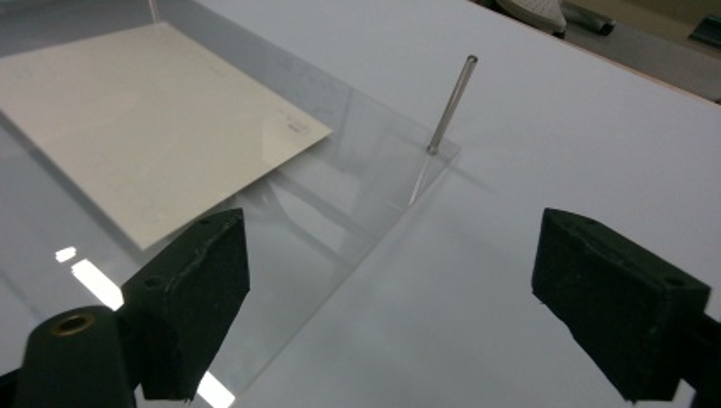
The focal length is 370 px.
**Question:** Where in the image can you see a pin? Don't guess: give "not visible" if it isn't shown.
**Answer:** x=451, y=102

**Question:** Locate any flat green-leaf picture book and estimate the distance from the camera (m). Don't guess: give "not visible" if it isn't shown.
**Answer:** not visible

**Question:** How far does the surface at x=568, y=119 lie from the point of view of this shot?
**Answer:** 0.295 meters

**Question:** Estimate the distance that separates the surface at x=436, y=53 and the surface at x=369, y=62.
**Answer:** 0.066 meters

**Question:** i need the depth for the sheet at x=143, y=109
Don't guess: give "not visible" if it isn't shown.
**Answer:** 0.242 meters

